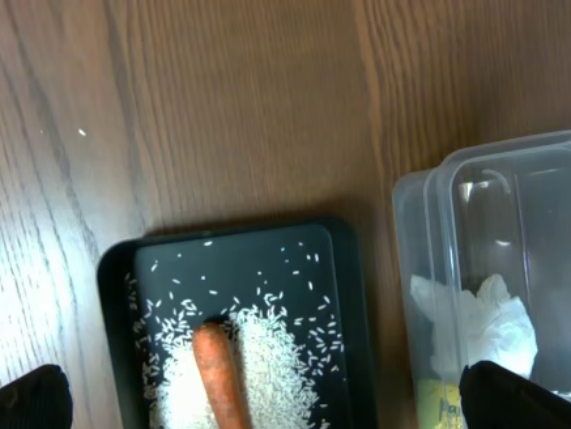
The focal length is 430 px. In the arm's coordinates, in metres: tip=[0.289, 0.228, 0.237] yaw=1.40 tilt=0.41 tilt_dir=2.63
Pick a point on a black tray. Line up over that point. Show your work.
Black tray: at (224, 255)
Spot straight below the gripper: (217, 255)
Error right in the picture ~ 0.005 m
Error up in the picture ~ 0.000 m
Picture right, in the arm's axes = (cos(yaw), sin(yaw)) = (cos(1.40), sin(1.40)) = (0.170, 0.985)
Picture up, in the arm's axes = (-sin(yaw), cos(yaw)) = (-0.985, 0.170)
Move = error right * picture right + error up * picture up = 0.005 * (0.170, 0.985) + 0.000 * (-0.985, 0.170) = (0.001, 0.005) m
New position = tip + move = (0.289, 0.228) + (0.001, 0.005) = (0.290, 0.233) m
Length of the move = sqrt(0.001**2 + 0.005**2) = 0.005 m
Lined up before the move (within 0.02 m)? 0.005 < 0.02, so yes
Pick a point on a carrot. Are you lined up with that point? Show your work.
Carrot: at (214, 360)
Spot straight below the gripper: (217, 255)
Error right in the picture ~ -0.002 m
Error up in the picture ~ -0.075 m
Picture right, in the arm's axes = (cos(yaw), sin(yaw)) = (cos(1.40), sin(1.40)) = (0.170, 0.985)
Picture up, in the arm's axes = (-sin(yaw), cos(yaw)) = (-0.985, 0.170)
Move = error right * picture right + error up * picture up = -0.002 * (0.170, 0.985) + (-0.075) * (-0.985, 0.170) = (0.074, -0.015) m
New position = tip + move = (0.289, 0.228) + (0.074, -0.015) = (0.363, 0.213) m
Length of the move = sqrt(0.074**2 + (-0.015)**2) = 0.076 m
Lined up (within 0.02 m)? 0.076 >= 0.02, so no
